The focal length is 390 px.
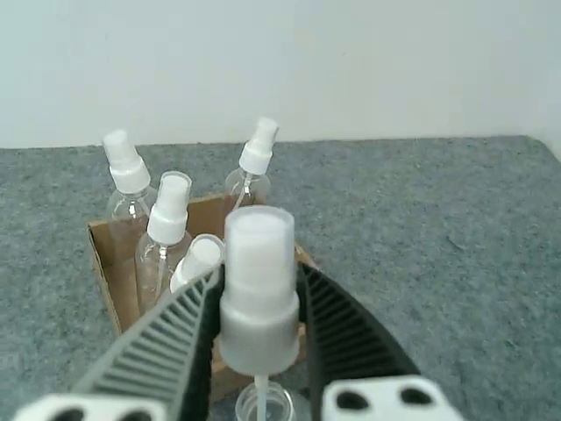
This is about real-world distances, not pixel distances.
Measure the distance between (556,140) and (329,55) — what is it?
49.5 centimetres

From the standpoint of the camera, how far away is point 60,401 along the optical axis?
0.071 metres

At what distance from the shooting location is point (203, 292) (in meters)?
0.112

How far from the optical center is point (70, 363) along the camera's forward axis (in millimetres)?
280

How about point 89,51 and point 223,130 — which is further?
point 223,130

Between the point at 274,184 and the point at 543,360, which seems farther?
the point at 274,184

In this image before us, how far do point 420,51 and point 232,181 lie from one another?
1.134 feet

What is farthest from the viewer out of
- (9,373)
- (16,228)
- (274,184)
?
(274,184)

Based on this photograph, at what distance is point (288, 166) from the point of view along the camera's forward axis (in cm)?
50.7

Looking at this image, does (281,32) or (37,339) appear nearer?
(37,339)

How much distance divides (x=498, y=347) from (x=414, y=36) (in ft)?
1.228

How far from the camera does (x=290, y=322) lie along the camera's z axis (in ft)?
0.388

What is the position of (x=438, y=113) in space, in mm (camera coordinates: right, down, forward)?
(246, -153, 612)

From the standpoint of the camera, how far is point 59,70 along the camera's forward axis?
1.310 ft

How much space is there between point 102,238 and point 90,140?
0.192m

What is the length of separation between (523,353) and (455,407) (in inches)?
4.03

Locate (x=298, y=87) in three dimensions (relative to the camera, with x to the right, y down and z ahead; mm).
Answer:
(25, -159, 501)

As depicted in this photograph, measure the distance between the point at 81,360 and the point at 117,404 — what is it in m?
0.249

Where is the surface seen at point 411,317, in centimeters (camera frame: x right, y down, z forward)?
(12.3, 9.7, 36.7)

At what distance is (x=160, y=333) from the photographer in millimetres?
95

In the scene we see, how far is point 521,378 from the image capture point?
343 mm

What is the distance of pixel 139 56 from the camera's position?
1.366ft

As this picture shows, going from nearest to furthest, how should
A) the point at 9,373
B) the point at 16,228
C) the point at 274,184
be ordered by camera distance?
the point at 9,373 → the point at 16,228 → the point at 274,184
